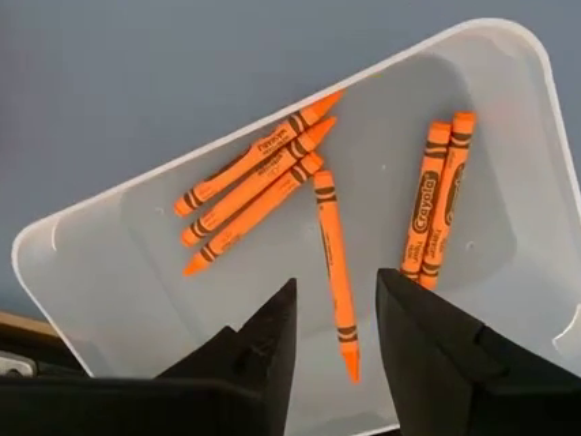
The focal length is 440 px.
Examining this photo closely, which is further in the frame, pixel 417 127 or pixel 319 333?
pixel 319 333

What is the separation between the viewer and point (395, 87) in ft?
0.605

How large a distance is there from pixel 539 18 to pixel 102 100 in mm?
188

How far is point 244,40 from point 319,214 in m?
0.082

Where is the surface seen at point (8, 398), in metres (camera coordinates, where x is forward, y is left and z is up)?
(0.035, 0.023, -0.015)

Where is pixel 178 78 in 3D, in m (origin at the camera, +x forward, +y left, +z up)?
(0.194, 0.050, 0.062)

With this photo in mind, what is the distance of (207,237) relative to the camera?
21.9 cm

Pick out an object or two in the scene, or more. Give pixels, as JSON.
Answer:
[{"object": "clear tray", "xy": [525, 127]}]

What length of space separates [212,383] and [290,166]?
163mm

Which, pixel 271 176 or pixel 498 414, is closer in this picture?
pixel 498 414

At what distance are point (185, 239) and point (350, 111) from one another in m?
0.100

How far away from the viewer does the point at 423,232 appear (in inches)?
7.73

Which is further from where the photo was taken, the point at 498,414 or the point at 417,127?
the point at 417,127

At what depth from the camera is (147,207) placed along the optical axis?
0.217m

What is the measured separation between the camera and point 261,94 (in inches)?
7.61

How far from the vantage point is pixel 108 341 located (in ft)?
0.632

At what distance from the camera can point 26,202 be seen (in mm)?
225

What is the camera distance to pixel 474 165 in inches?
7.69
